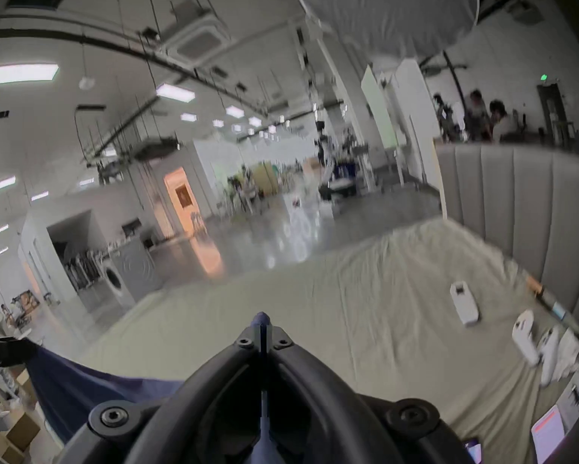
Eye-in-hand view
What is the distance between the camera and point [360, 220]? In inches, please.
Roughly 115.7in.

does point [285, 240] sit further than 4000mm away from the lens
no

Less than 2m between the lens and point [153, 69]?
no

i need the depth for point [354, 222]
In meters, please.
2.933m from the camera.

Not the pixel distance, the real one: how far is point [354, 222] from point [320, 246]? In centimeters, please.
That's roughly 75.0cm.

